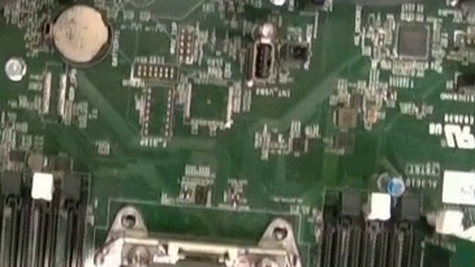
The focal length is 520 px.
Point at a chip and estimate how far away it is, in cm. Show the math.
Position in the image: (411, 41)
Endpoints: (411, 57), (414, 24)
Span in the image = sqrt((414 - 411)**2 + (57 - 24)**2) = 33 px
Actual span ~ 1.3 cm
Depth = focal length * actual span / span in the image = 520 * 1.3 / 33 = 20.5 cm
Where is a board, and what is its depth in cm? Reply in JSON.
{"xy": [201, 125], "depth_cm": 19.1}
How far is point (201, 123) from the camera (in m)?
0.191
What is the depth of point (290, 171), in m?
0.191
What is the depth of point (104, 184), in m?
0.191
